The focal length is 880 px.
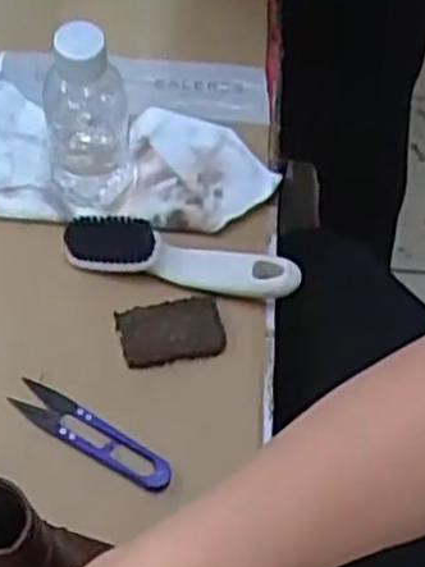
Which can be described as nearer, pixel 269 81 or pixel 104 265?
pixel 104 265

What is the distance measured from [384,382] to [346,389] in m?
0.01

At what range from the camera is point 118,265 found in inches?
24.32

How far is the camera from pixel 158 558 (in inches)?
11.24

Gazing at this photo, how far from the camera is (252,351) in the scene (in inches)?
24.09

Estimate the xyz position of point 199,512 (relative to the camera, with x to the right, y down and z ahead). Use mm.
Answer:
(-5, 80, 301)

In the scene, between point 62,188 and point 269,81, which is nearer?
point 62,188

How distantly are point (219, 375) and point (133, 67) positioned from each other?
0.26 m

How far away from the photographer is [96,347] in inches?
23.74

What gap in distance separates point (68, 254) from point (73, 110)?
0.10 meters

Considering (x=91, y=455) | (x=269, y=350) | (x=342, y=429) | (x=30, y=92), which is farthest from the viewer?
(x=30, y=92)

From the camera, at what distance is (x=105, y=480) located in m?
0.55

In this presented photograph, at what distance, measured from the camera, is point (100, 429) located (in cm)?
56.9

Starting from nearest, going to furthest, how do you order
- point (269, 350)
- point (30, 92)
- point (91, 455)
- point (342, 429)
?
point (342, 429) < point (91, 455) < point (269, 350) < point (30, 92)

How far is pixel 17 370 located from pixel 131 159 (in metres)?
0.18

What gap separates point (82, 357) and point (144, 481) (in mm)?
99

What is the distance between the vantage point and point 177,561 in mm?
283

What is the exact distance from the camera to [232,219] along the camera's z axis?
649 millimetres

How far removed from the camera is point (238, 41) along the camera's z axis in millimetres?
1005

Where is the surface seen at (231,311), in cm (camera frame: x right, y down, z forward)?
(1.3, 2.1, 61.9)

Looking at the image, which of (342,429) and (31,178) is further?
(31,178)

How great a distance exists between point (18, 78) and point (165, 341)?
0.834ft

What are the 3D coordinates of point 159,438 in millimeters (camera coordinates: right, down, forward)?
(-34, 101, 565)
